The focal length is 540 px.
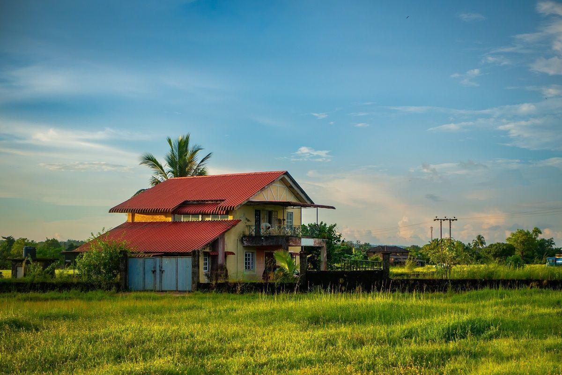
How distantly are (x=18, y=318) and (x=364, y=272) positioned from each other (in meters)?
11.5

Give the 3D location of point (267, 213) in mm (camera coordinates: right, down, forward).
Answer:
(-893, 1740, 36438)

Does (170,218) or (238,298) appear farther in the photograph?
(170,218)

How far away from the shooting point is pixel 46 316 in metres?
14.7

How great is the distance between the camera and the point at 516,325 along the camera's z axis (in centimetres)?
1226

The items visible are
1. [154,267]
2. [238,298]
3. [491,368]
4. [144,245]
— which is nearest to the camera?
[491,368]

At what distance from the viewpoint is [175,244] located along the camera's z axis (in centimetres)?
2977

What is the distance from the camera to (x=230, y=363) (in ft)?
31.2

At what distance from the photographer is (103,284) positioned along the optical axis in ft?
78.2

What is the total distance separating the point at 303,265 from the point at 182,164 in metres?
28.7

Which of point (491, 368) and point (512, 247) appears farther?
point (512, 247)

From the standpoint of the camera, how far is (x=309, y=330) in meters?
12.1

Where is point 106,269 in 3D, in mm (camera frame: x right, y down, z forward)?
(-8076, 3805, 25203)

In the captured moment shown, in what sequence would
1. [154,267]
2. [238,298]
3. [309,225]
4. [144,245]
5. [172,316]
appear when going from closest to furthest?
[172,316] < [238,298] < [154,267] < [144,245] < [309,225]

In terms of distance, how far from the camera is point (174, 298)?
64.2 ft

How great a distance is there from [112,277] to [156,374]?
683 inches

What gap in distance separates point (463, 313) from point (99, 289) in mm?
15610

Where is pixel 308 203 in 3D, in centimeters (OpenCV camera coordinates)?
(202, 114, 3956)

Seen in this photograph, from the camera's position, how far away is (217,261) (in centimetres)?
3062

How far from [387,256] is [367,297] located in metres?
3.76

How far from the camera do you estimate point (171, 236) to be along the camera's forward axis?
31578 mm

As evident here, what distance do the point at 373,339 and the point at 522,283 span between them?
10.4m

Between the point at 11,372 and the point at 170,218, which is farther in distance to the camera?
the point at 170,218
